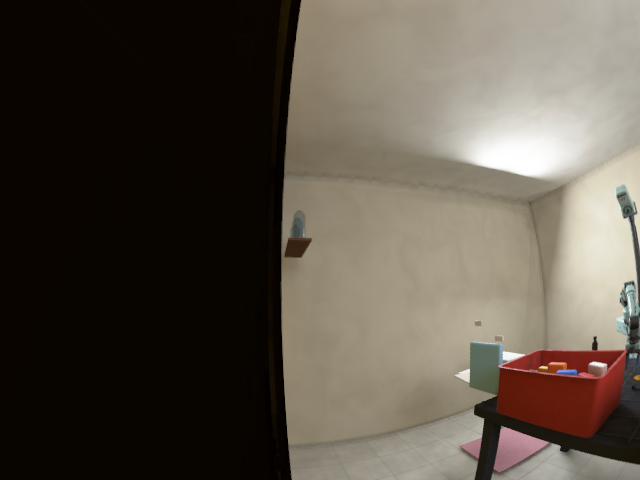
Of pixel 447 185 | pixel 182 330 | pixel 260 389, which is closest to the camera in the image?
pixel 182 330

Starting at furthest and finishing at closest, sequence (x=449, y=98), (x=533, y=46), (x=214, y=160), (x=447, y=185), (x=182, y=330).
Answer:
(x=447, y=185)
(x=449, y=98)
(x=533, y=46)
(x=214, y=160)
(x=182, y=330)

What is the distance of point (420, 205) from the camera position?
258.1 cm

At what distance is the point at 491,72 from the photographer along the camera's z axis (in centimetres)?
110.3

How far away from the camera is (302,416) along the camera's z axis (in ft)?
6.213

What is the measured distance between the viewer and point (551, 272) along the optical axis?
2.569 metres

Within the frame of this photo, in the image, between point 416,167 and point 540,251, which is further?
point 540,251

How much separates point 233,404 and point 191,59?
25.7 cm

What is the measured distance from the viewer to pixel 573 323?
211.1 cm

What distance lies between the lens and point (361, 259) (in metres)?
2.324

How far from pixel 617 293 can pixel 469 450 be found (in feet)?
7.668

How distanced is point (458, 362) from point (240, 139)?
9.207 ft

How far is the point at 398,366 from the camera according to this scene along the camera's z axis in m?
2.138

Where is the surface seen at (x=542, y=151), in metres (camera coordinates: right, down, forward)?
(2.068, -0.822, 1.778)

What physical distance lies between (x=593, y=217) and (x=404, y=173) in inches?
96.43

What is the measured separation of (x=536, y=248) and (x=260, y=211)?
374.7 centimetres

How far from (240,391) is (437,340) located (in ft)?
8.102

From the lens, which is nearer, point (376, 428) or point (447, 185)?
point (376, 428)

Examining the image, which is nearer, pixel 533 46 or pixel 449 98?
pixel 533 46

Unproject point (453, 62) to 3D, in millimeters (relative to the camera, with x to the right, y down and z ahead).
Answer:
(723, -961, 1096)

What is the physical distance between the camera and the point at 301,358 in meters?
2.025

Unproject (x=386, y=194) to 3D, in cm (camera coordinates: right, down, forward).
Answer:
(65.1, -44.6, 253.6)

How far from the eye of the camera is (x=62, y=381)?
0.086ft
